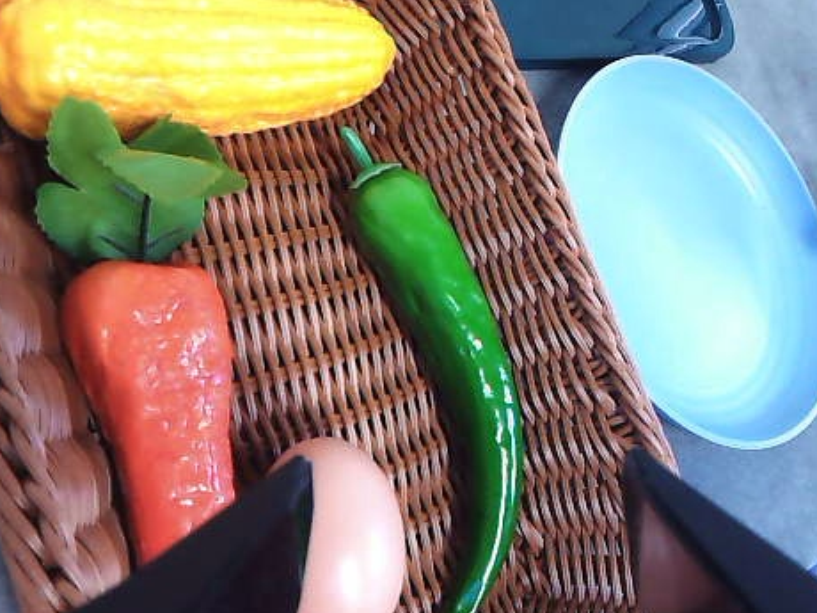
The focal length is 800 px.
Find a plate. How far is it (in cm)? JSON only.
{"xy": [702, 228], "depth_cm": 44.6}
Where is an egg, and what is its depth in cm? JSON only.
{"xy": [356, 551], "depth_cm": 22.2}
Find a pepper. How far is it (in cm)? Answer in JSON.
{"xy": [407, 237], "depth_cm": 27.8}
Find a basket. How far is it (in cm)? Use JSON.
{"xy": [327, 365], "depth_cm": 28.0}
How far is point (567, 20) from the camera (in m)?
0.42
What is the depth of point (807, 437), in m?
0.44
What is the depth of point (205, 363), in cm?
22.2
